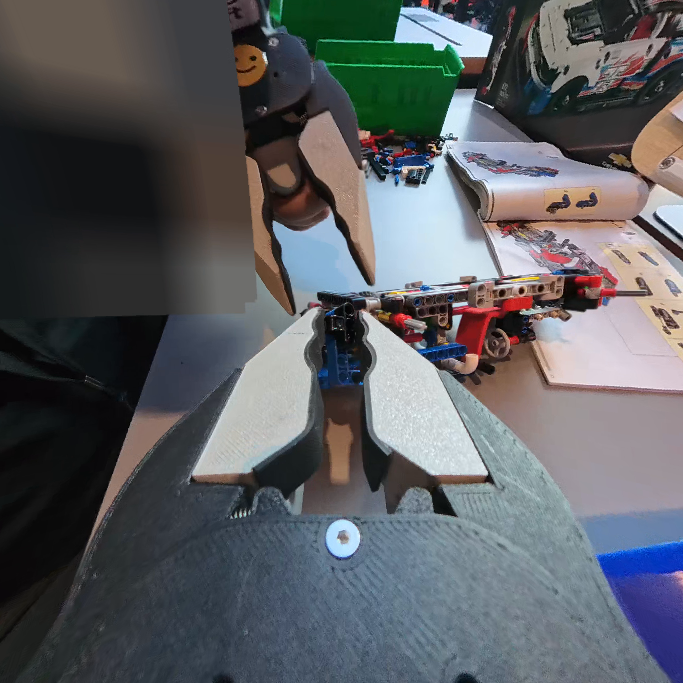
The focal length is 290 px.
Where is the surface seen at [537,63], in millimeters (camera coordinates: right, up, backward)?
(373, 528, -544)

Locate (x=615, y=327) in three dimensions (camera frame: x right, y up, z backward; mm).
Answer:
(262, 14, -274)

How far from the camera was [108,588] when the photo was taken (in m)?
0.047

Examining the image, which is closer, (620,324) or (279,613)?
(279,613)

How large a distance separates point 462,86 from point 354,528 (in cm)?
106.2

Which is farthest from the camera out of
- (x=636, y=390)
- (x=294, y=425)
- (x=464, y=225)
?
(x=464, y=225)

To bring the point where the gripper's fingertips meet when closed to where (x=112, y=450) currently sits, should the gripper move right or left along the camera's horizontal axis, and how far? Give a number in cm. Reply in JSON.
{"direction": "left", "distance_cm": 21.7}

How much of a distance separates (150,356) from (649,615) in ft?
1.509

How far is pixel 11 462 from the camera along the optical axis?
20.5 centimetres

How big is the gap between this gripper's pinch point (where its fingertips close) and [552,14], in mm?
756

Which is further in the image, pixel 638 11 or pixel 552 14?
pixel 552 14

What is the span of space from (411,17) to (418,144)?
1222mm

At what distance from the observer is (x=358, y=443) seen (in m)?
0.212

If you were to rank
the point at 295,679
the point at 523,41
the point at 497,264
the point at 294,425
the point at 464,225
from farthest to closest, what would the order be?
1. the point at 523,41
2. the point at 464,225
3. the point at 497,264
4. the point at 294,425
5. the point at 295,679

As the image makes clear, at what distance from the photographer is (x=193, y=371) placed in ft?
0.816

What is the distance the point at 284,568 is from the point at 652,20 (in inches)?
28.14

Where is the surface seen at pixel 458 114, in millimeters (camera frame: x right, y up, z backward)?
(260, 505, -639)

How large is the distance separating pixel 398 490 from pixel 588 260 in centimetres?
39.4

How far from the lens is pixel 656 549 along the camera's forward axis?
0.104 meters

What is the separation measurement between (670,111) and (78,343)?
0.689 metres

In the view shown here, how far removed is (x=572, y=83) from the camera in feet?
1.615

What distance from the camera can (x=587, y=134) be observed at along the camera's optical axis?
485 mm

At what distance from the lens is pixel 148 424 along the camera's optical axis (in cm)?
22.0

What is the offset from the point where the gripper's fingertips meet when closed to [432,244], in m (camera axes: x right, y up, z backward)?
(0.114, 0.107, -0.204)

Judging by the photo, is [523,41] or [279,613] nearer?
[279,613]

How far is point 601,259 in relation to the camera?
32.8 cm

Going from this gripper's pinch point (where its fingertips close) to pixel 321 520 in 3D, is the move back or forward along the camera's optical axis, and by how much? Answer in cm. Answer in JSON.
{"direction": "back", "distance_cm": 10.0}
